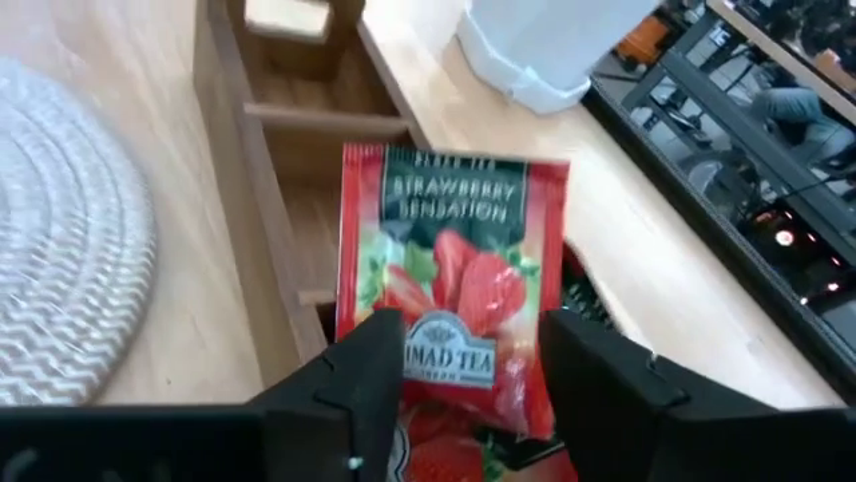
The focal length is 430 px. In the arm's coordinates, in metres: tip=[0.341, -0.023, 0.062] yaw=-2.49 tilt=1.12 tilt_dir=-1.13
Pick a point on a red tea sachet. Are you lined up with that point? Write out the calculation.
Red tea sachet: pixel (455, 255)
Going straight down, the gripper lands at: (471, 315)
Gap right in the picture ≈ -0.010 m
Gap up in the picture ≈ 0.007 m
Picture right, in the arm's axes = (cos(yaw), sin(yaw)) = (cos(-2.49), sin(-2.49)) = (-0.795, -0.606)
Picture up, in the arm's axes = (-sin(yaw), cos(yaw)) = (0.606, -0.795)
Move = gap right × picture right + gap up × picture up = -0.010 × (-0.795, -0.606) + 0.007 × (0.606, -0.795) = (0.012, 0.000) m
New position = tip + move = (0.341, -0.023) + (0.012, 0.000) = (0.353, -0.023) m
Length of the move = √(0.012² + 0.000²) = 0.012 m
Lined up (within 0.02 m)? 0.012 < 0.02, so yes
